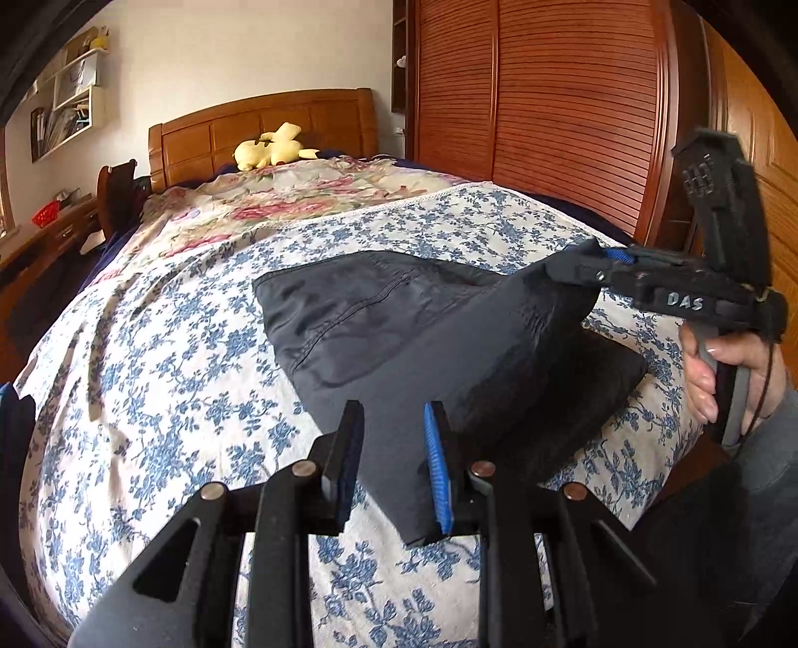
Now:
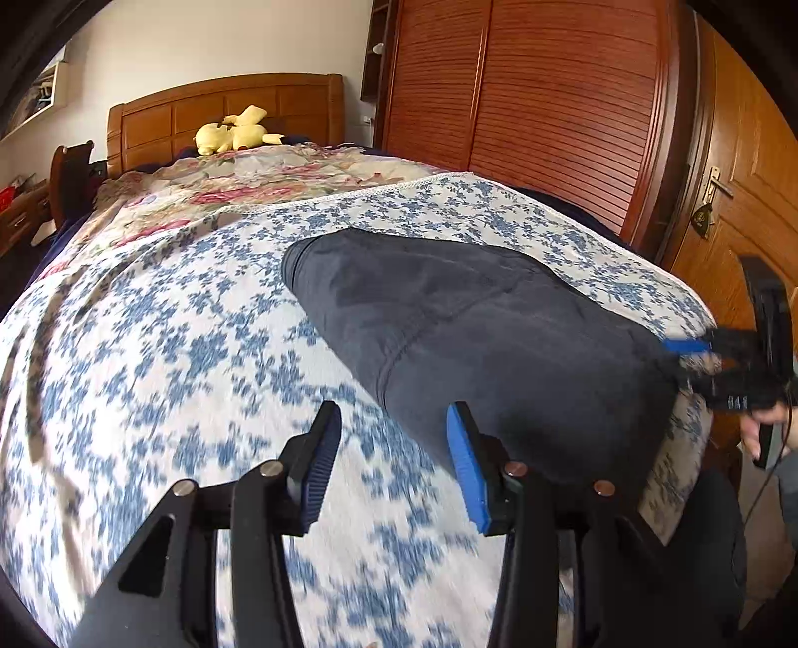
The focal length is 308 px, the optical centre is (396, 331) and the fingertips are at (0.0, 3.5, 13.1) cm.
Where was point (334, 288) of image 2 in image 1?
[347, 296]
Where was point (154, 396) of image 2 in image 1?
[197, 372]
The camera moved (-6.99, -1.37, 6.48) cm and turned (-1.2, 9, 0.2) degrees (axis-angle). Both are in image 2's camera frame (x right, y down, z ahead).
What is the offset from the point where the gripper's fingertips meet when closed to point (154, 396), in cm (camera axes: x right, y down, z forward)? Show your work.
Match in image 1: (197, 372)
Lens distortion: too large to triangulate
Depth by eye ≈ 21.0 cm
Right of the camera ≈ -22.0 cm
Down from the camera ≈ 5.9 cm
From the fingertips = (right, down, depth) − fingertips = (-22.0, 5.9, 21.0) − (0.0, 3.5, 13.1) = (-22.0, 2.4, 7.9) cm
Is that point where the fingertips would close? no
